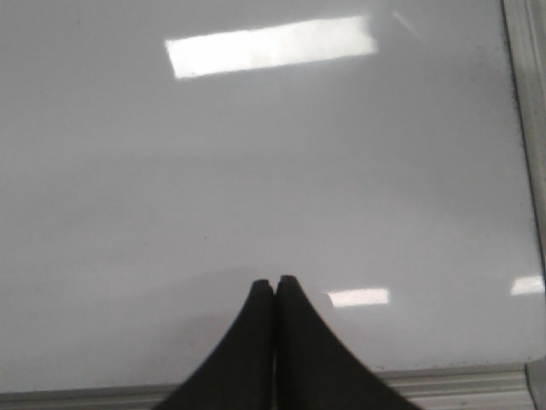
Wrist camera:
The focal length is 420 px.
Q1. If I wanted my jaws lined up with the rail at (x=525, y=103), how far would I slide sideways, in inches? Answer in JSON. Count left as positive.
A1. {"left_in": -4.4}

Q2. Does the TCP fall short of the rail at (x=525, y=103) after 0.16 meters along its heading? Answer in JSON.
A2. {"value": false}

